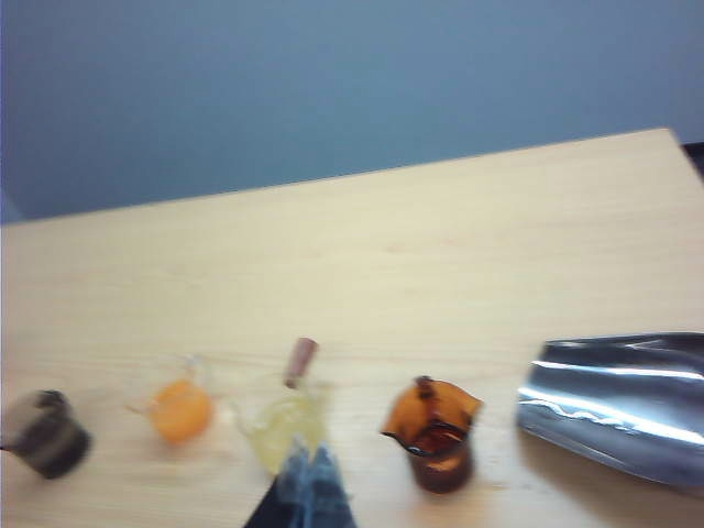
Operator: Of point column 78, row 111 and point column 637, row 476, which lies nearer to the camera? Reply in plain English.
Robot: It looks like point column 637, row 476 is nearer.
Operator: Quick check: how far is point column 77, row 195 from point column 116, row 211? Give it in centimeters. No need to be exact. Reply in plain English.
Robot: 155 centimeters or so.
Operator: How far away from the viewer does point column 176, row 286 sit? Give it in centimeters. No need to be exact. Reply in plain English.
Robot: Roughly 65 centimeters.
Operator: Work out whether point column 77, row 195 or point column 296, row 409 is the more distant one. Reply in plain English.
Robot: Farther: point column 77, row 195
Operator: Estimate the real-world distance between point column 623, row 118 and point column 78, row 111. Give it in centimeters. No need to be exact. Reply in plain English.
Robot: Close to 196 centimeters.
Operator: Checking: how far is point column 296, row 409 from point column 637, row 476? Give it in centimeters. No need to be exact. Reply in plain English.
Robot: Best guess: 26 centimeters.
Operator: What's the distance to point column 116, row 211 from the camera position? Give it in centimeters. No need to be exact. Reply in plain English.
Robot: Estimated at 88 centimeters.
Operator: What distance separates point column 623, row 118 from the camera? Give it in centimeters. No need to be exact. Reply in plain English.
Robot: I'd estimate 173 centimeters.
